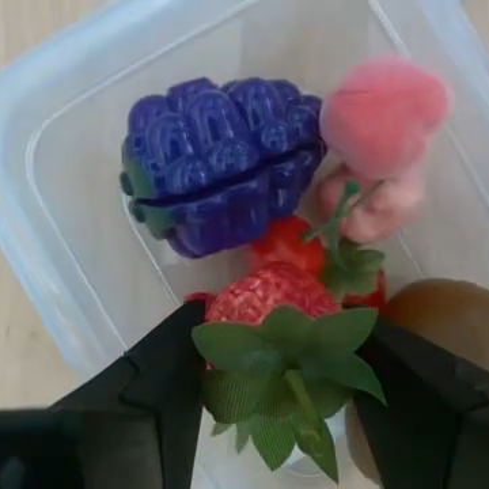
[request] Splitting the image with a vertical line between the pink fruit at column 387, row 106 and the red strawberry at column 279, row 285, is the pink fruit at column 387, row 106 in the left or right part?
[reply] Right.
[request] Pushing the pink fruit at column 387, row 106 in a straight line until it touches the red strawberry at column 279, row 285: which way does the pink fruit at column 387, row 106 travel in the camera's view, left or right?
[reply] Left.
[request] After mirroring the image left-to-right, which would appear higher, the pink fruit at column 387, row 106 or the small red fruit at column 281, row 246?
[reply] The pink fruit.
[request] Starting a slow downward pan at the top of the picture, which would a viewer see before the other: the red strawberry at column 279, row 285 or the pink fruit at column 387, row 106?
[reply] The pink fruit.
